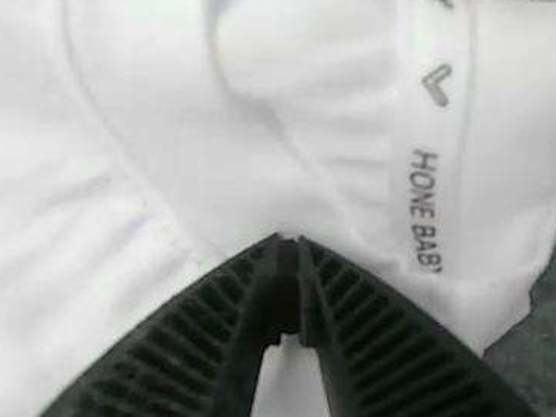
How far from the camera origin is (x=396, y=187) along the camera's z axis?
0.385ft

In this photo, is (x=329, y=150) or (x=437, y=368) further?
(x=329, y=150)

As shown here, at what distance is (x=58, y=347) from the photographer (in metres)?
0.127

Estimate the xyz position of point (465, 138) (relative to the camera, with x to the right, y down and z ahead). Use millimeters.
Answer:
(31, -12, 112)

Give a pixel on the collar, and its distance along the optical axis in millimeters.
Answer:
(468,115), 111 millimeters

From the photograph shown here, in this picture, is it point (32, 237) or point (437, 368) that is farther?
point (32, 237)

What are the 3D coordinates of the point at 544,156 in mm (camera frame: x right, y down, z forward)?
(45, -9, 114)

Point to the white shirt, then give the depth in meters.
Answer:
(40, 115), 0.119 meters

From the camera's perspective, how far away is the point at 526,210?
0.384 ft

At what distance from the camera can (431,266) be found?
0.121m

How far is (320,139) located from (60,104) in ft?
0.142

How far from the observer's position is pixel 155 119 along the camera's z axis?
0.383 feet

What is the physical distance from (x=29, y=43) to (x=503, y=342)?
0.316 ft

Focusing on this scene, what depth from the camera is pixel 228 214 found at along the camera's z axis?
4.82 inches

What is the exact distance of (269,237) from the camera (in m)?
0.122

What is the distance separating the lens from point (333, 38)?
110mm

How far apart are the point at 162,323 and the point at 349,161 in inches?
1.59

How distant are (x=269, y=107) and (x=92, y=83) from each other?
2.9 cm
